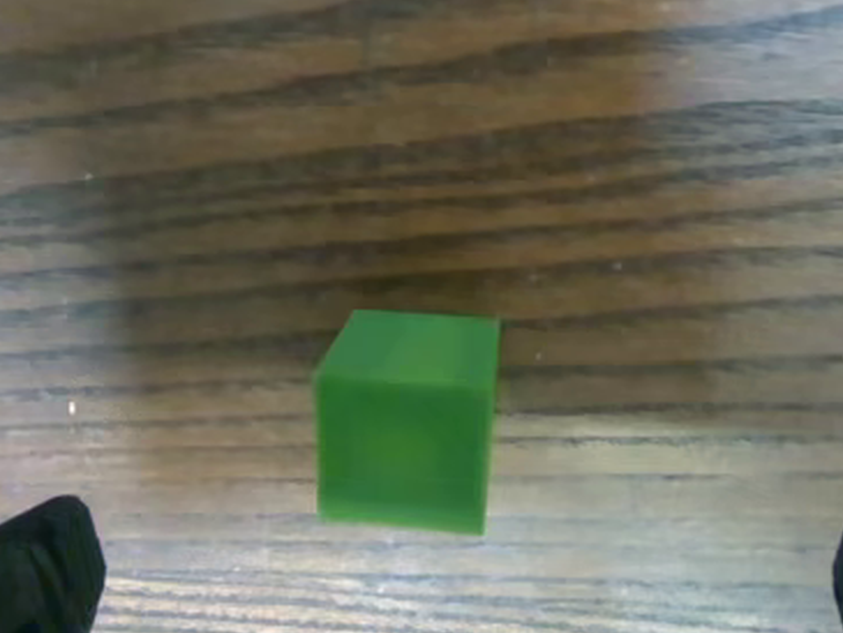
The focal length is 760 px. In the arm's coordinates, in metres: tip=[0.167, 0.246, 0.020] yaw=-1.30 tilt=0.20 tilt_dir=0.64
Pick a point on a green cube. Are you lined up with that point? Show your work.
Green cube: at (407, 421)
Where the gripper would land: (479, 493)
Gap right in the picture ~ -0.010 m
Gap up in the picture ~ 0.011 m
Picture right, in the arm's axes = (cos(yaw), sin(yaw)) = (cos(-1.30), sin(-1.30)) = (0.267, -0.964)
Picture up, in the arm's axes = (-sin(yaw), cos(yaw)) = (0.964, 0.267)
Move = gap right * picture right + gap up * picture up = -0.010 * (0.267, -0.964) + 0.011 * (0.964, 0.267) = (0.008, 0.013) m
Goal = tip + move = (0.167, 0.246) + (0.008, 0.013) = (0.175, 0.259) m
Length of the move = sqrt(0.008**2 + 0.013**2) = 0.015 m
Lined up (within 0.02 m)? 0.015 < 0.02, so yes
